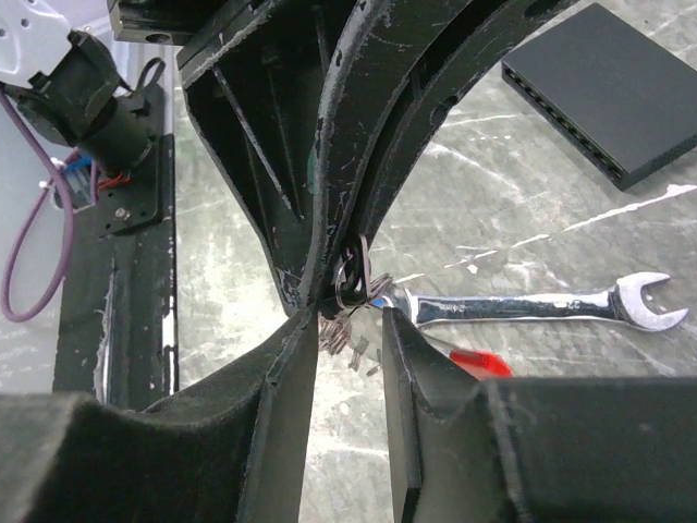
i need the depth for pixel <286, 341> about 4.4 inches
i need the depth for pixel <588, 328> about 12.5 inches
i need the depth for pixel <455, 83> about 4.4 inches
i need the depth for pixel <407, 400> about 3.1 inches
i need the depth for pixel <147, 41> about 5.0 inches
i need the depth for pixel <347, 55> about 3.4 inches
